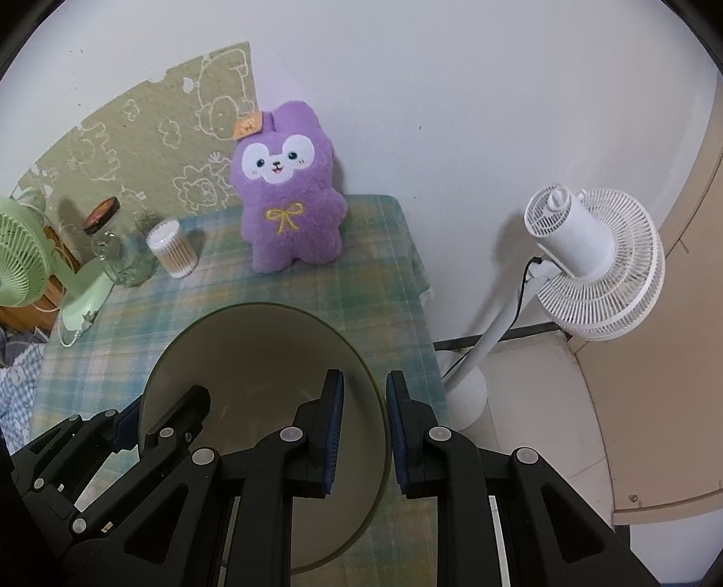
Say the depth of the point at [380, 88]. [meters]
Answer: The estimated depth of the point at [380, 88] from the camera is 0.316 meters.
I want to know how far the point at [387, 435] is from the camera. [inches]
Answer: From the viewpoint of this photo, the point at [387, 435] is 3.8 inches away.
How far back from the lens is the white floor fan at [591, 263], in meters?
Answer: The white floor fan at [591, 263] lies at roughly 0.340 meters from the camera.
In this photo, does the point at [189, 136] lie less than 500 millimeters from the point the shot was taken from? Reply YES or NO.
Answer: YES
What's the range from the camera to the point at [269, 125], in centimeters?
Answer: In camera coordinates, the point at [269, 125] has a depth of 30.6 centimeters.
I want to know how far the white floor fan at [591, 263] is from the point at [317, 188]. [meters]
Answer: The straight-line distance between the white floor fan at [591, 263] and the point at [317, 188] is 0.418 meters.
